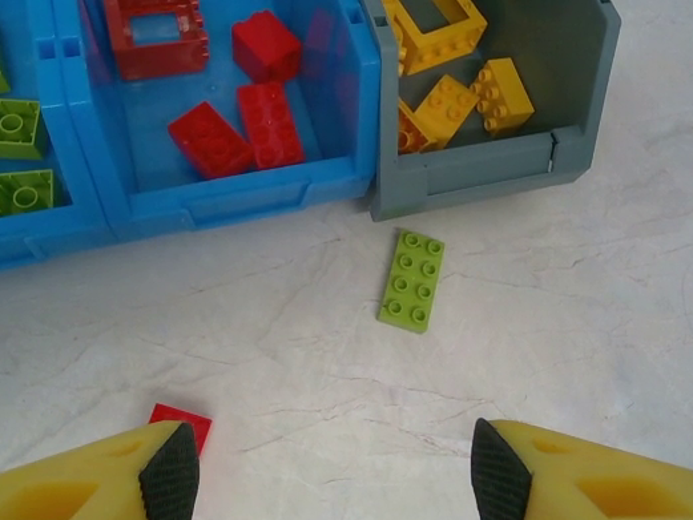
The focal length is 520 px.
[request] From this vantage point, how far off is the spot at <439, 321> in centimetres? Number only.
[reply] 34.7
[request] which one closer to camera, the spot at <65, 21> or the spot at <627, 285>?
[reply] spot at <65, 21>
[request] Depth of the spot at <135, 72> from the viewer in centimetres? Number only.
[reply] 35.0
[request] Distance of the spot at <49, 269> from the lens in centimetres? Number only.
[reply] 31.0
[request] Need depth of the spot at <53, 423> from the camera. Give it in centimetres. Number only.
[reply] 28.4
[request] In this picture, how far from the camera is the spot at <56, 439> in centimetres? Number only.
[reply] 28.1
